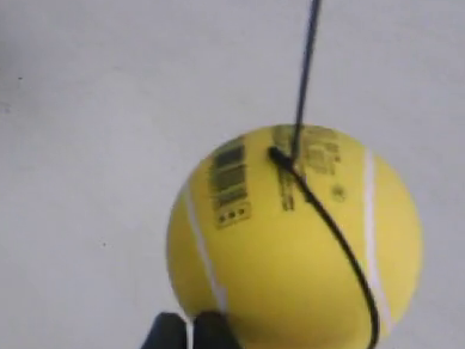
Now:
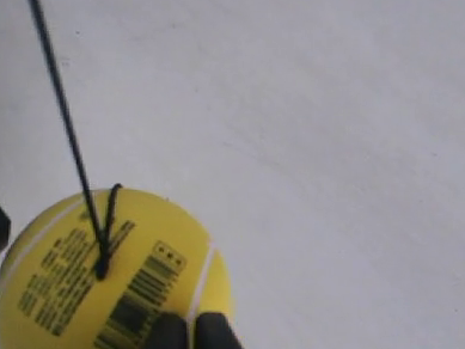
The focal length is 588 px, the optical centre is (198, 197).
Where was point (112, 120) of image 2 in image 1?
[51, 164]
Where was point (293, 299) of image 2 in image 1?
hidden
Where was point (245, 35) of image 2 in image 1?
[187, 75]
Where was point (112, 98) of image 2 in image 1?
[52, 143]
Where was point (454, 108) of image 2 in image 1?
[393, 140]
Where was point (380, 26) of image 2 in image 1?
[320, 62]
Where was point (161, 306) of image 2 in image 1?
moved
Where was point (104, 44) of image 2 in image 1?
[46, 89]
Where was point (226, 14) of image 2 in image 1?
[169, 55]
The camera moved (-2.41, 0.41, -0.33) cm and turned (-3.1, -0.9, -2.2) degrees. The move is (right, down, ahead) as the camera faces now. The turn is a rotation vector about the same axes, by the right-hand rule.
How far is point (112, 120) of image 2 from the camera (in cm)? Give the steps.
In image 1: (51, 164)
Lens distortion: small
Corrected for the turn = (51, 164) rotated by (3.1, 0.9, 2.2) degrees = (62, 127)
Parallax in x = 62 - 112 = -50 px
Pixels from centre = 62 - 198 = -136 px
Depth = (focal length × move right - pixels from centre × move ahead) / parallax = (588 × (-2.41) - (-136) × (-0.33)) / (-50) = (-1417.08 - 44.88) / (-50) = -1461.96 / (-50) = 29.2 cm
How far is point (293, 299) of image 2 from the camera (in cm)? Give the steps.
In image 1: hidden, so can't triangulate
Depth ≈ 23.5 cm
